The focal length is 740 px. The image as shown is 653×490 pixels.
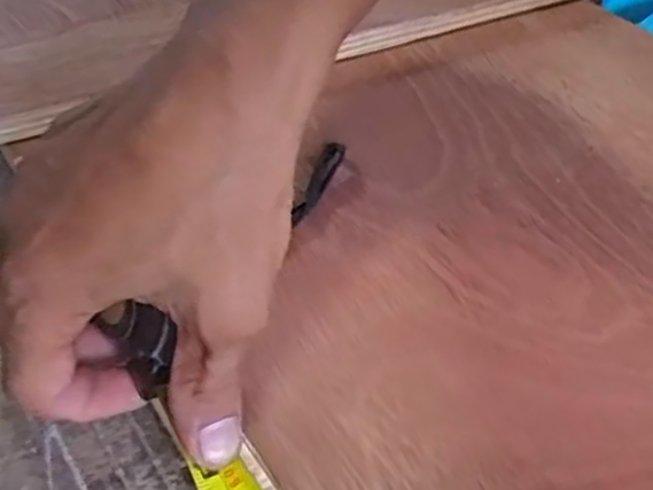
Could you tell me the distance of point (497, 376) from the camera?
298mm

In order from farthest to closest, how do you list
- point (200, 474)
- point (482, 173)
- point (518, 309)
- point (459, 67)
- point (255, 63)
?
point (459, 67), point (482, 173), point (518, 309), point (200, 474), point (255, 63)

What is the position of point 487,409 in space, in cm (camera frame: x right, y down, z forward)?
(6.3, 6.4, 28.8)

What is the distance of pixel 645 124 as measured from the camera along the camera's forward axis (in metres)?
0.430

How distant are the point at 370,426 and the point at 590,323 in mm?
109

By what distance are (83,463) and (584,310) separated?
22.2 centimetres

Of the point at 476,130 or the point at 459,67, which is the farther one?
the point at 459,67

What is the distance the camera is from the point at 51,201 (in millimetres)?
235

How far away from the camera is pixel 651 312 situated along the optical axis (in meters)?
0.321

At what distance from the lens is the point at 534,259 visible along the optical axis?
0.346 m

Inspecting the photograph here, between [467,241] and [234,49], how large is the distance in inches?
6.81

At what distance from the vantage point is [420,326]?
1.046ft

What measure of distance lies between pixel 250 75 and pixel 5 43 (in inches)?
11.46

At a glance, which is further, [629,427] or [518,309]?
[518,309]

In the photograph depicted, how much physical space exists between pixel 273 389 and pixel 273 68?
0.130 metres

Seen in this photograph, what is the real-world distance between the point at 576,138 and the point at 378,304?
17.4cm

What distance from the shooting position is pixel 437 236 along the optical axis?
0.358 m

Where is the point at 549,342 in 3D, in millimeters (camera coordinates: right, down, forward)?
(95, 41, 309)

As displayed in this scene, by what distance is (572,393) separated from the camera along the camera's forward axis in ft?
0.961

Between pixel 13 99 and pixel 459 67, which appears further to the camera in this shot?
pixel 459 67

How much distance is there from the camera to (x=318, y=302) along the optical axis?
12.86 inches

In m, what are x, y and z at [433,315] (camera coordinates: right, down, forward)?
(0.047, 0.030, 0.323)

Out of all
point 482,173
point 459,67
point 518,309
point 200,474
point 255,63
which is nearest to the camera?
point 255,63
